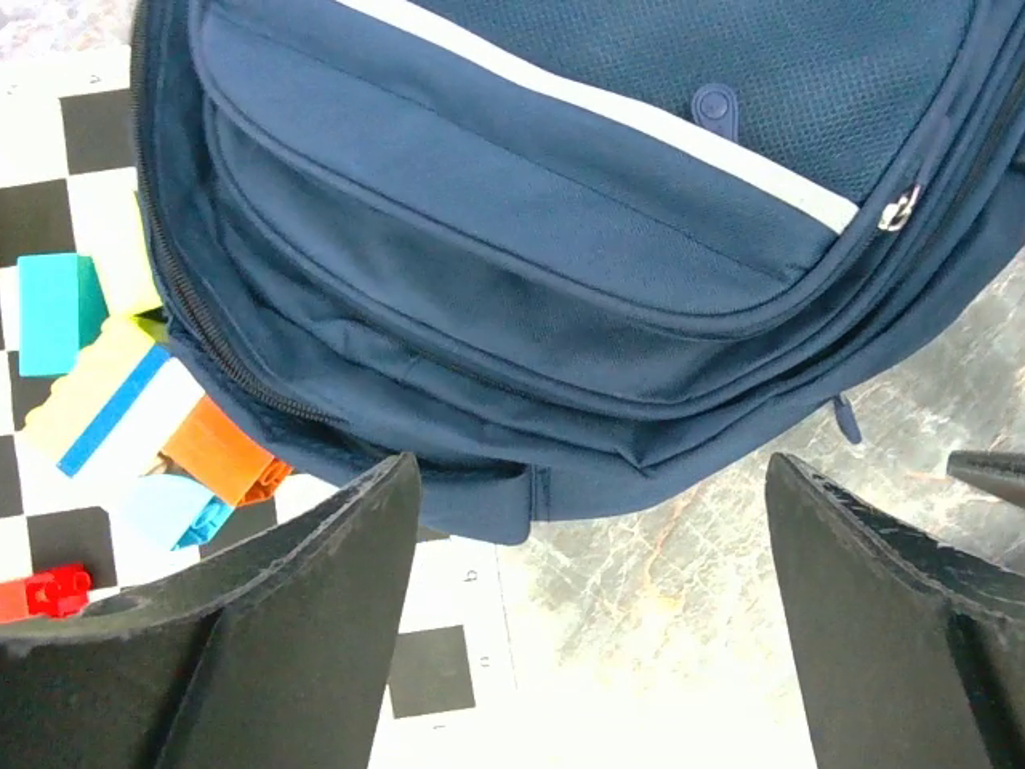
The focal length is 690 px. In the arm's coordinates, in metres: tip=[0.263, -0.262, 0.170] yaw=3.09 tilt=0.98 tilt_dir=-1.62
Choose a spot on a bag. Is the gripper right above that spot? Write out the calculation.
Bag: pixel (556, 233)
Spot straight below the gripper: (598, 467)
Offset right in the picture: about -0.013 m
Offset up in the picture: about 0.068 m
Picture right, in the arm's axes = (cos(yaw), sin(yaw)) = (cos(3.09), sin(3.09)) = (-0.999, 0.052)
Picture up, in the arm's axes = (-sin(yaw), cos(yaw)) = (-0.052, -0.999)
Move = offset right * picture right + offset up * picture up = -0.013 * (-0.999, 0.052) + 0.068 * (-0.052, -0.999) = (0.009, -0.069) m
Target = tip + move = (0.263, -0.262) + (0.009, -0.069) = (0.272, -0.331) m
Length of the move = sqrt(0.009^2 + (-0.069)^2) = 0.070 m
Lined up (within 0.02 m)? 0.070 >= 0.02, so no
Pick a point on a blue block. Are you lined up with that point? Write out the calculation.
Blue block: pixel (61, 303)
Spot straight below the gripper: (598, 467)
Offset right in the picture: about -0.222 m
Offset up in the picture: about 0.067 m
Picture right, in the arm's axes = (cos(yaw), sin(yaw)) = (cos(3.09), sin(3.09)) = (-0.999, 0.052)
Picture up, in the arm's axes = (-sin(yaw), cos(yaw)) = (-0.052, -0.999)
Move = offset right * picture right + offset up * picture up = -0.222 * (-0.999, 0.052) + 0.067 * (-0.052, -0.999) = (0.218, -0.078) m
Target = tip + move = (0.263, -0.262) + (0.218, -0.078) = (0.481, -0.340) m
Length of the move = sqrt(0.218^2 + (-0.078)^2) = 0.232 m
Lined up (within 0.02 m)? 0.232 >= 0.02, so no
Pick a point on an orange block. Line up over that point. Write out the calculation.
Orange block: pixel (231, 465)
Spot straight below the gripper: (598, 467)
Offset right in the picture: about -0.145 m
Offset up in the picture: about 0.001 m
Picture right, in the arm's axes = (cos(yaw), sin(yaw)) = (cos(3.09), sin(3.09)) = (-0.999, 0.052)
Picture up, in the arm's axes = (-sin(yaw), cos(yaw)) = (-0.052, -0.999)
Move = offset right * picture right + offset up * picture up = -0.145 * (-0.999, 0.052) + 0.001 * (-0.052, -0.999) = (0.145, -0.009) m
Target = tip + move = (0.263, -0.262) + (0.145, -0.009) = (0.408, -0.271) m
Length of the move = sqrt(0.145^2 + (-0.009)^2) = 0.145 m
Lined up already (within 0.02 m)? 0.145 >= 0.02, so no
